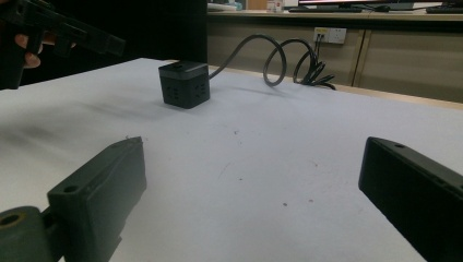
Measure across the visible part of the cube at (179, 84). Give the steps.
Physical size ≈ 7.2 cm
Edges: (161, 86), (208, 83)
Apparent size = sqrt((208 - 161)^2 + (86 - 83)^2) = 47 px
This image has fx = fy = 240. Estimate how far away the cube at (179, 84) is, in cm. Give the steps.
Distance = focal length * physical size / apparent size = 240 * 7.2 / 47 = 36.8 cm
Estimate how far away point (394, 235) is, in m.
0.163
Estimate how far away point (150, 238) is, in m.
0.167
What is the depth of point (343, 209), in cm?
18.5
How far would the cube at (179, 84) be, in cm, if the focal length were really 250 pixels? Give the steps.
Distance = focal length * physical size / apparent size = 250 * 7.2 / 47 = 38.3 cm
